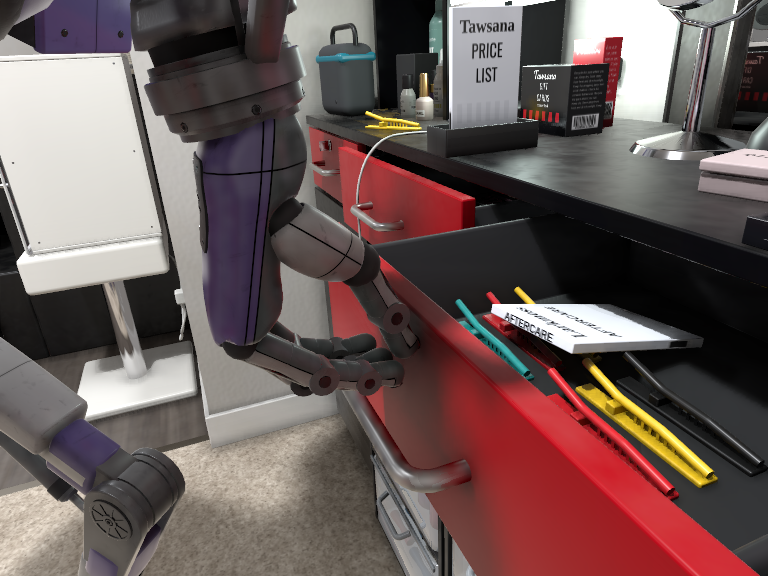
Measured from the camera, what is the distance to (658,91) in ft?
2.612

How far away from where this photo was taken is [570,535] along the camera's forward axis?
0.186m

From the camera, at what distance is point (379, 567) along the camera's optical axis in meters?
1.019

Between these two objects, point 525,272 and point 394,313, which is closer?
point 394,313

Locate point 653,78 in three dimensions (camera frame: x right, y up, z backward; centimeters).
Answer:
(41.0, 31.9, -80.0)

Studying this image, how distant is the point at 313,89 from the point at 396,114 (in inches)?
8.56

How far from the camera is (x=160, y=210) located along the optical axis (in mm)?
1564

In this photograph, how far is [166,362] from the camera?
1718 millimetres

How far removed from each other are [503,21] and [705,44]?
0.197 metres

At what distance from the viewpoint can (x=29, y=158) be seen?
122.8 cm

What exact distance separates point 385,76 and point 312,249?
1.043 meters

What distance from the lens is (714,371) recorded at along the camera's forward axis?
1.308 ft

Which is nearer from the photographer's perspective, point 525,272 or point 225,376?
point 525,272

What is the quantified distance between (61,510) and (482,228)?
1.225 m

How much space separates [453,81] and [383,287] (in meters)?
0.388

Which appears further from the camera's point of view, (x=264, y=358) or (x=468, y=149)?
(x=468, y=149)

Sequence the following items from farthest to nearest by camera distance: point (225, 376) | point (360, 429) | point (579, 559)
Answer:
1. point (225, 376)
2. point (360, 429)
3. point (579, 559)

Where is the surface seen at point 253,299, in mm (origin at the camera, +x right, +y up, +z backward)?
(-56, -5, -224)

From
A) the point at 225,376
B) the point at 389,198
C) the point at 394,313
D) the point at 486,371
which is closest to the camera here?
the point at 486,371

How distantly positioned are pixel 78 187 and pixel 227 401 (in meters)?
0.641

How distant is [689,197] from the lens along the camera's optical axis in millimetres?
383

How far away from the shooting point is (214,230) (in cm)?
21.9

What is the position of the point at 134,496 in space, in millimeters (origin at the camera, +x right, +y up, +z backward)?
(-282, -235, -593)
